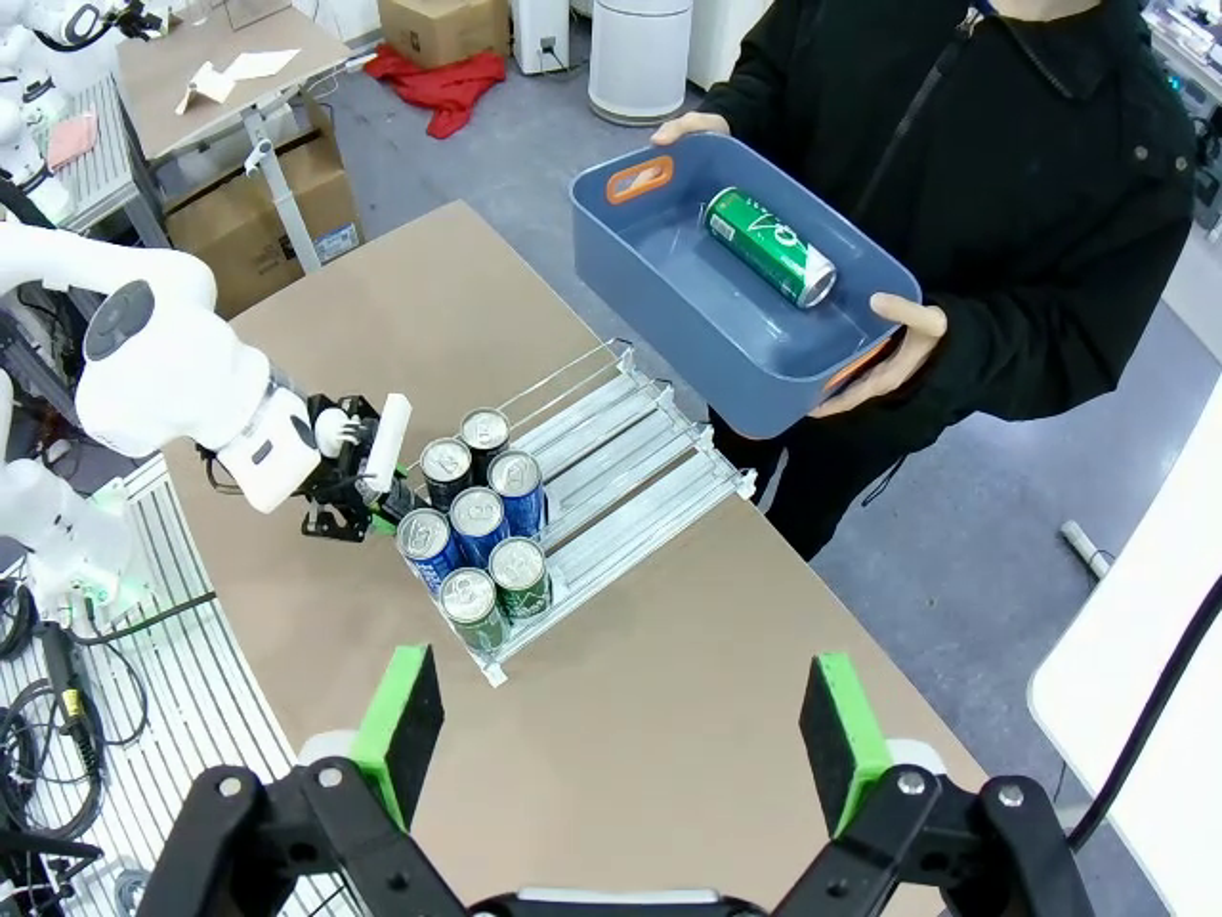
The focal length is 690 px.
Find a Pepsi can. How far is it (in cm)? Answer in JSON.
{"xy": [478, 514], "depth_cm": 63.9}
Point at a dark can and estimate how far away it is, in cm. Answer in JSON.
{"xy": [520, 564], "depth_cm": 61.9}
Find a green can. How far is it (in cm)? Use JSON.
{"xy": [739, 220], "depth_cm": 62.7}
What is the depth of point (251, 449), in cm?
47.2
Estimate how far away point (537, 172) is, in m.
2.358
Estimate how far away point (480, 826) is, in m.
0.634
